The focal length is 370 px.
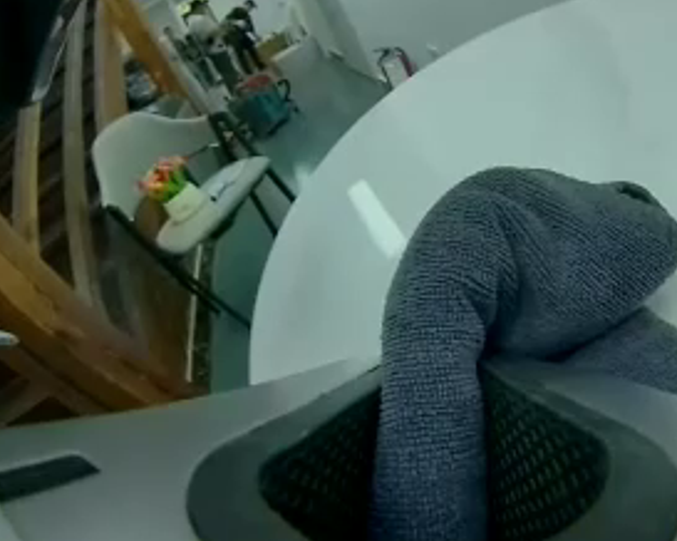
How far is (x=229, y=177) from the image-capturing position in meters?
1.274

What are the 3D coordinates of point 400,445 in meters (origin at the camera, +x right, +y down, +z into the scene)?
(0.013, 0.044, 0.092)

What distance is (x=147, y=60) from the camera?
2.140m

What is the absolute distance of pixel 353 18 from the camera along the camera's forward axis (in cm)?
208.2

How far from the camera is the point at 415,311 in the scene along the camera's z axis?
0.097 metres

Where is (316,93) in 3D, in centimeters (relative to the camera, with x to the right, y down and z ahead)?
(-25.6, -155.3, 314.3)

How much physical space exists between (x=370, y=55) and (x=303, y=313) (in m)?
2.523

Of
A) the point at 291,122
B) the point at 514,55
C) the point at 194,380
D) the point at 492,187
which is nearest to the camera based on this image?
the point at 492,187

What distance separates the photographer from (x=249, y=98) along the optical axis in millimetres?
2732

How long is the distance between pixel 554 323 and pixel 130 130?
5.115 feet

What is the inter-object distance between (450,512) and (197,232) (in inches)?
45.71

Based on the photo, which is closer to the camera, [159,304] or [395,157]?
[395,157]

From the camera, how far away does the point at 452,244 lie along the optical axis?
0.317 ft

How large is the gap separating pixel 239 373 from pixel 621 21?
137.7 cm

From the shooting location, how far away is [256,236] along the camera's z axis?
1.888 metres

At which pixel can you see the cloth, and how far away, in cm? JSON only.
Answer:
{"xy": [497, 269], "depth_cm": 9.4}

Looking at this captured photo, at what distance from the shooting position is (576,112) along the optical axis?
171 millimetres

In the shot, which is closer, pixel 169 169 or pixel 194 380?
pixel 169 169
